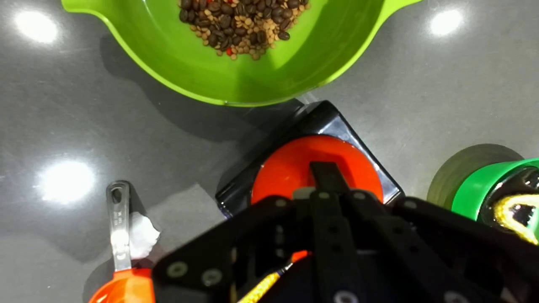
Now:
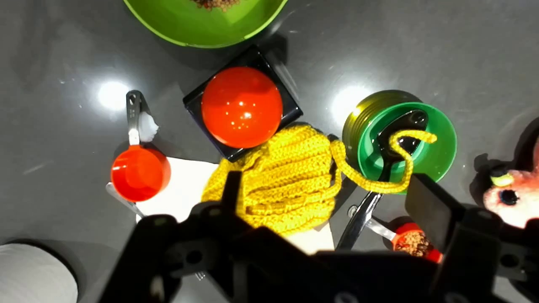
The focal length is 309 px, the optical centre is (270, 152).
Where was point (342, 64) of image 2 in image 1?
[416, 117]
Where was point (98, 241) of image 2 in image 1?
out of view
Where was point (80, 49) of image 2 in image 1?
[32, 129]
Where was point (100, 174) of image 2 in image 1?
out of view
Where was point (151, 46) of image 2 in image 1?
[147, 114]
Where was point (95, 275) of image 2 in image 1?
out of view
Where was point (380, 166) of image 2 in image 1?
hidden
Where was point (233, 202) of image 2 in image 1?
on the gripper
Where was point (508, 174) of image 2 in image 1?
out of view
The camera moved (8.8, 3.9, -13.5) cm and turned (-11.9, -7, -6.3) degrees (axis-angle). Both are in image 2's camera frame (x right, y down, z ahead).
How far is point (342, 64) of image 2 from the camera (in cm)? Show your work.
Same point in image 1: (416, 117)
Lens distortion: small
Corrected for the turn = (416, 117) rotated by (11.9, 7, 6.3) degrees = (480, 65)
Disparity in x = 480 - 342 = 138 px
Pixels from centre = 480 - 270 = 210 px
Depth = (focal length · move right - pixels from centre · move ahead) / disparity = (309 · 8.8 - 210 · (-13.5)) / 138 = (2719.2 - (-2835)) / 138 = 5554.2 / 138 = 40.2 cm
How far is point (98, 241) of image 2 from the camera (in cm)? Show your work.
Same point in image 1: out of view, so can't triangulate
Depth by eye ≈ 51.0 cm
